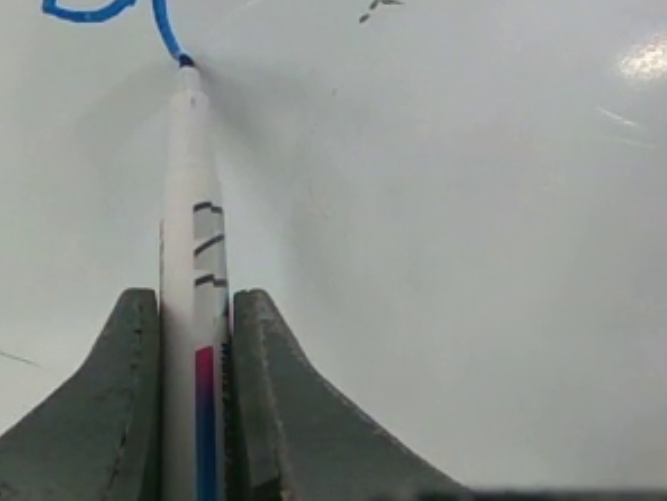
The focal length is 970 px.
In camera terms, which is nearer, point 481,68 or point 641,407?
point 481,68

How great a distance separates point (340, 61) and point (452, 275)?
53 mm

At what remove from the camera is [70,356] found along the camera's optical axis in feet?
0.797

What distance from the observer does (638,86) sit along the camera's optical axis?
0.553 feet

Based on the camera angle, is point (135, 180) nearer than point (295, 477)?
No

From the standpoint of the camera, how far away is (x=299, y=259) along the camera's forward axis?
207mm

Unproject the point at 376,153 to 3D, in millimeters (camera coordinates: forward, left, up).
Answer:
(186, -7, 18)

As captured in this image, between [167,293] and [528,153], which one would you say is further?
[528,153]

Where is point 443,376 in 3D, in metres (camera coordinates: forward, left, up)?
(0.223, -0.024, -0.028)

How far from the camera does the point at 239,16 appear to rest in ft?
0.562

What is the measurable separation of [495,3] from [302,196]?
5.6cm

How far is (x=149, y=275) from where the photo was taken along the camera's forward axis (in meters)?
0.219

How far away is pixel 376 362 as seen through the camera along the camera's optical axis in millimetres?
224

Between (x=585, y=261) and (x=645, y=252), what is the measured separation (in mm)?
11

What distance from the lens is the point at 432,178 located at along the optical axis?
188 millimetres

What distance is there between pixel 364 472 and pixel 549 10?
0.341 ft

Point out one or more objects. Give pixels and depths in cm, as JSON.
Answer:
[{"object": "white marker", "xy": [189, 185], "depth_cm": 15.0}, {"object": "board", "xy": [659, 241], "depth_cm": 18.9}]

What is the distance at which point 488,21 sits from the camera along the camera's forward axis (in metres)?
0.165
